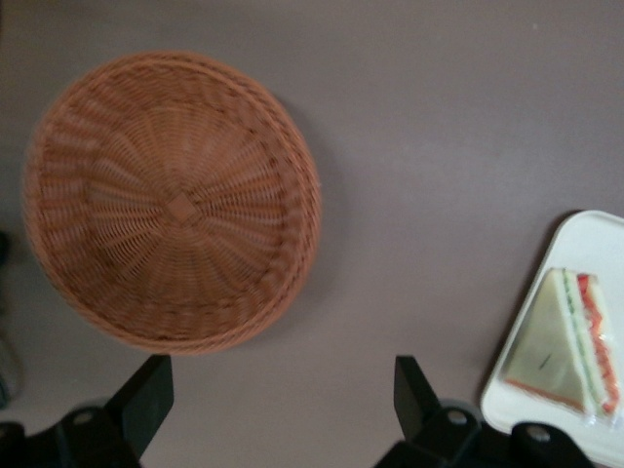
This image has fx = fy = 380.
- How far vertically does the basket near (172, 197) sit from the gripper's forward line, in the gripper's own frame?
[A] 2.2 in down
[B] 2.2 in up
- B
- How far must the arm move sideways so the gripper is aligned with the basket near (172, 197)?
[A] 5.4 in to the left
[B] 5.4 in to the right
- A
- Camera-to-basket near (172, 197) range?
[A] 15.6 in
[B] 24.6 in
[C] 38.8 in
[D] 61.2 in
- A
